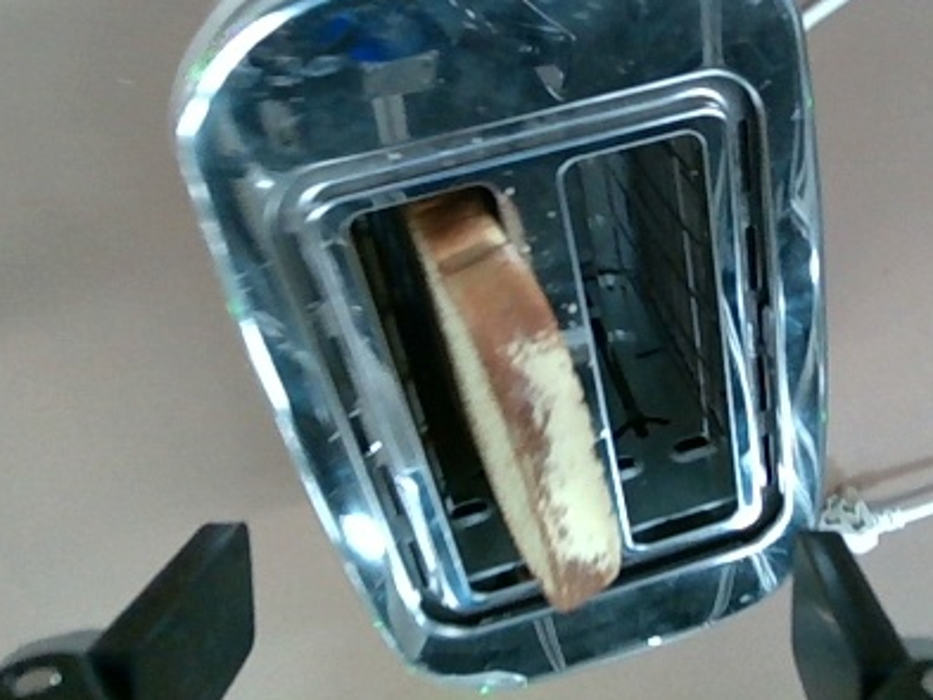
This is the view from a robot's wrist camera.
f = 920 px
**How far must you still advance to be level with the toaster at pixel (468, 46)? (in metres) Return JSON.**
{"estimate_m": 0.046}

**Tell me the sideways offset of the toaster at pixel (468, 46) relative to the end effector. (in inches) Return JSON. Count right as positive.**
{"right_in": -0.6}

